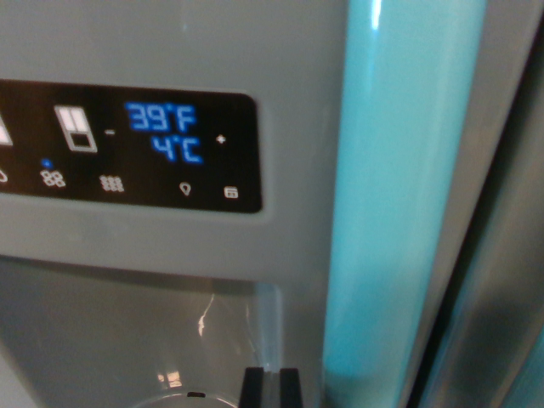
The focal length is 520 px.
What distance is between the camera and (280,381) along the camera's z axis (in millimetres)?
137
